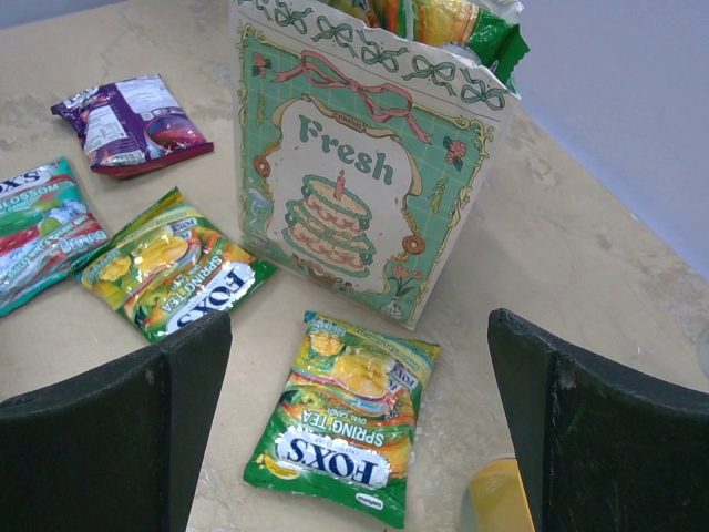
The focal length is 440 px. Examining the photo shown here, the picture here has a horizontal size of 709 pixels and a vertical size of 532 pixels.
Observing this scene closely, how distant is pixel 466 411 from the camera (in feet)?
1.356

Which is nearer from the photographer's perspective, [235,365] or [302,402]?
[302,402]

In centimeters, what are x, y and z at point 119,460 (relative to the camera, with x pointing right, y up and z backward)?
(-4.6, -3.6, -8.2)

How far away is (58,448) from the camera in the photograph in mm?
66

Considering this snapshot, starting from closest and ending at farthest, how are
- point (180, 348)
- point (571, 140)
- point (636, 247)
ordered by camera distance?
point (180, 348) < point (636, 247) < point (571, 140)

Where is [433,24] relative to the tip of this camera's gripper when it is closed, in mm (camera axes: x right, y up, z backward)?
(41, 154, -91)

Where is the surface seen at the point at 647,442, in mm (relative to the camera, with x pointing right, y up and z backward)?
(45, -27, -67)

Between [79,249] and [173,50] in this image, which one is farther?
[173,50]

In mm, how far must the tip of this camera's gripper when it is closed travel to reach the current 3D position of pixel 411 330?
303

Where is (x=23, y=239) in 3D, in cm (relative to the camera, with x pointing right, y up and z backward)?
(-33.0, 3.1, -41.9)

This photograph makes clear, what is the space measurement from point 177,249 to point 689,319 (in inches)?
22.18

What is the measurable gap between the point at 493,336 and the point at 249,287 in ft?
1.063

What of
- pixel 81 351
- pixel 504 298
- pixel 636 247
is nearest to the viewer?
pixel 81 351

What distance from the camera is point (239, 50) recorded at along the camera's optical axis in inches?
11.85

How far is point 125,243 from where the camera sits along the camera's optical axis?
1.428 ft

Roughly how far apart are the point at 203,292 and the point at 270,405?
12.7cm

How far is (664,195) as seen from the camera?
52.9 centimetres

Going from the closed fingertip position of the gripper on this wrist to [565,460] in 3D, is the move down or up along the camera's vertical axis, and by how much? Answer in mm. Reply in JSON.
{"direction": "down", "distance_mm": 25}

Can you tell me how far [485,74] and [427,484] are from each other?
0.328m

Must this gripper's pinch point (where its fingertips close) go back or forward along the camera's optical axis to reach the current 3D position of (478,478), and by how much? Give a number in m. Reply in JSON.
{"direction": "forward", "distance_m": 0.138}

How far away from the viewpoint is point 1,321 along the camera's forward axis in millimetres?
413

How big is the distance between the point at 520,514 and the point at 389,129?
240 mm

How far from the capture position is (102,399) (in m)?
0.077

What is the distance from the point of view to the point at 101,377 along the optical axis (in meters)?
0.089

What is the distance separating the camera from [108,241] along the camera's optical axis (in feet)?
1.461

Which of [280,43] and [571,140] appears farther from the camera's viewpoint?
[571,140]

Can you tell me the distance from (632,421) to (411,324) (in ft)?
1.174
